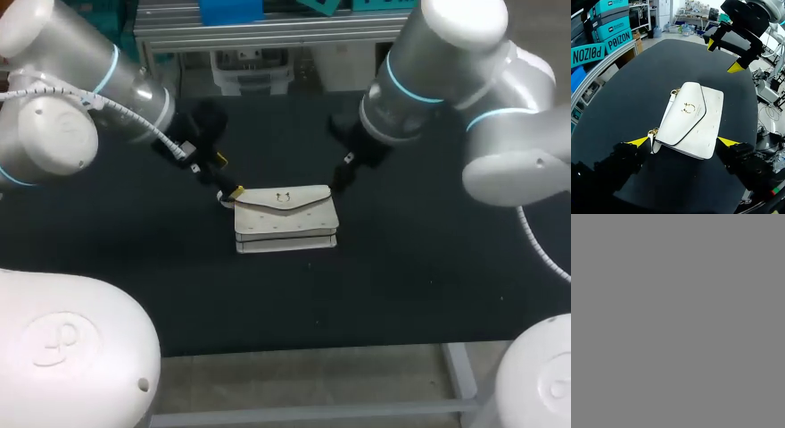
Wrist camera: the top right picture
Q: Give the depth of the small gold clasp at (687, 107) relative to the camera. Answer in a sentence.
A: I'd estimate 232 millimetres.
Q: Give me the depth of point (755, 54). Answer in a sentence.
A: The camera is 121 millimetres from point (755, 54).
Q: Which one is deeper in the image, point (646, 33) or point (661, 55)? Answer in a sentence.
A: My answer is point (646, 33).
Q: how about point (658, 29), is it farther than 2000 millimetres from the camera
Reply YES or NO.
A: YES
Q: Give the depth of point (643, 40) relative to the camera. Tell me briefly.
A: 2666 millimetres.
Q: What depth would a depth sensor at the camera report for point (626, 100)? Tell me briefly.
A: Depth: 310 millimetres.
Q: Does point (716, 88) lie beyond 650 millimetres of the camera? Reply YES or NO.
A: NO
